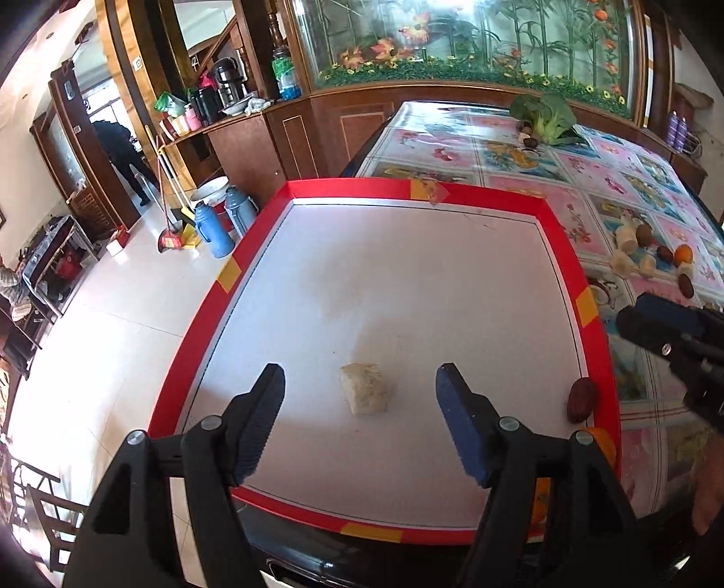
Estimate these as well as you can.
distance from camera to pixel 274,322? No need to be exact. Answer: The depth is 18 cm.
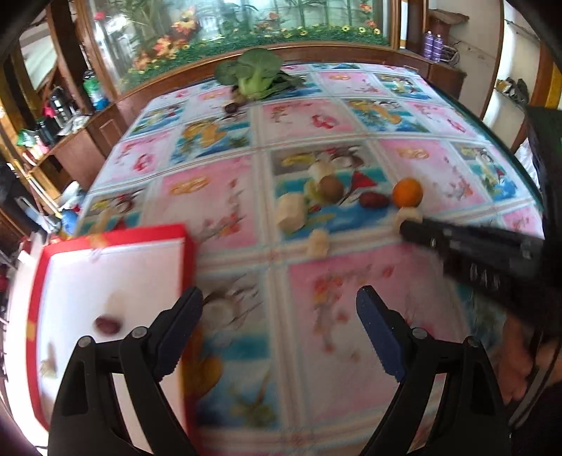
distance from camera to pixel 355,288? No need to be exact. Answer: The depth is 15 cm.
